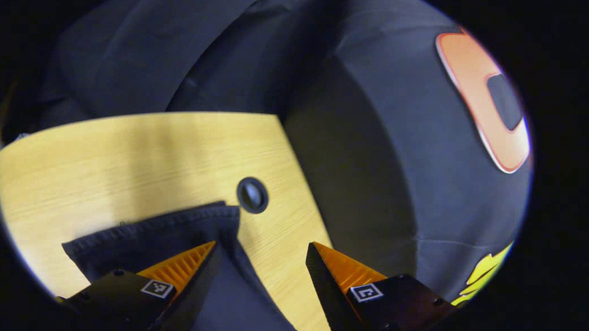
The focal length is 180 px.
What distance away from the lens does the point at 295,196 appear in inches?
18.24

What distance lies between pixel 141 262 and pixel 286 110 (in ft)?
1.506

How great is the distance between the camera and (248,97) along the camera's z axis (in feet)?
1.554

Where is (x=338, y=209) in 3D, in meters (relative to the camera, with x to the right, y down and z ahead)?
(0.109, 0.117, 0.412)

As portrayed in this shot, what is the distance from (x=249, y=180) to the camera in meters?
0.361

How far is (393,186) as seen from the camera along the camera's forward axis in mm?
322

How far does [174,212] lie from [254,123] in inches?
12.65

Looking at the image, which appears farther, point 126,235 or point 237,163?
point 237,163

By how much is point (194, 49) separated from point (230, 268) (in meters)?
0.555

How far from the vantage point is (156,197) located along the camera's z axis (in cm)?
19.8

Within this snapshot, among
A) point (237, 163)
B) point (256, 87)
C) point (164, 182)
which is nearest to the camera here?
point (164, 182)

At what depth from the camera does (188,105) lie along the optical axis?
17.92 inches

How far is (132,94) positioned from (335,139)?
58.6 cm

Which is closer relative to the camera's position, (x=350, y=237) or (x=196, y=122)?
(x=196, y=122)

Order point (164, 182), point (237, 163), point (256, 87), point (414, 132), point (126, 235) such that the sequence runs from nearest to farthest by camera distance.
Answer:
point (126, 235) < point (164, 182) < point (414, 132) < point (237, 163) < point (256, 87)

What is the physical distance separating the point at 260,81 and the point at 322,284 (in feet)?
1.601

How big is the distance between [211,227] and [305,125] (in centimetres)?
30.8

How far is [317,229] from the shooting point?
0.482 m

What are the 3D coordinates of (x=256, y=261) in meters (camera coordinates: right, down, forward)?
(-0.066, 0.201, 0.283)

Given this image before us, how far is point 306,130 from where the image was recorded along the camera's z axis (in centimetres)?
40.5

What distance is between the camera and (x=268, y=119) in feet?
1.666

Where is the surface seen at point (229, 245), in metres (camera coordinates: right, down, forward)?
(-0.104, 0.149, 0.254)

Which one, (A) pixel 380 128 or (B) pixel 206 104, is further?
(B) pixel 206 104
